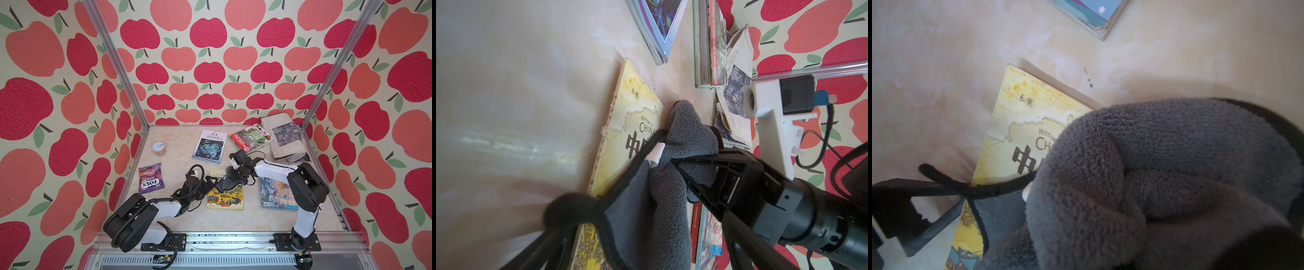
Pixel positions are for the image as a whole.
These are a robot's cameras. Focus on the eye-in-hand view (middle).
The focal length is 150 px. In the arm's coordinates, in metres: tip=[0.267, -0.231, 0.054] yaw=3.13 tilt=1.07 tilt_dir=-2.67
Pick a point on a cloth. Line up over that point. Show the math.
Cloth: at (669, 186)
Spot straight below the gripper: (613, 203)
Error right in the picture: about 0.046 m
Error up in the picture: about 0.002 m
Picture right, in the arm's axes = (cos(yaw), sin(yaw)) = (cos(3.13), sin(3.13)) = (-1.000, 0.012)
Picture up, in the arm's axes = (-sin(yaw), cos(yaw)) = (-0.012, -1.000)
Move = error right * picture right + error up * picture up = 0.046 * (-1.000, 0.012) + 0.002 * (-0.012, -1.000) = (-0.046, -0.001) m
New position = tip + move = (0.267, -0.231) + (-0.046, -0.001) = (0.221, -0.232) m
Distance to move = sqrt((-0.046)^2 + (-0.001)^2) = 0.046 m
Lined up already (within 0.02 m)? 0.046 >= 0.02, so no
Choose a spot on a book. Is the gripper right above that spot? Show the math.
Book: at (634, 121)
Spot straight below the gripper: (613, 203)
Error right in the picture: about 0.033 m
Error up in the picture: about 0.057 m
Picture right, in the arm's axes = (cos(yaw), sin(yaw)) = (cos(3.13), sin(3.13)) = (-1.000, 0.012)
Picture up, in the arm's axes = (-sin(yaw), cos(yaw)) = (-0.012, -1.000)
Move = error right * picture right + error up * picture up = 0.033 * (-1.000, 0.012) + 0.057 * (-0.012, -1.000) = (-0.034, -0.057) m
New position = tip + move = (0.267, -0.231) + (-0.034, -0.057) = (0.233, -0.288) m
Distance to move = sqrt((-0.034)^2 + (-0.057)^2) = 0.066 m
Lined up (within 0.02 m)? 0.066 >= 0.02, so no
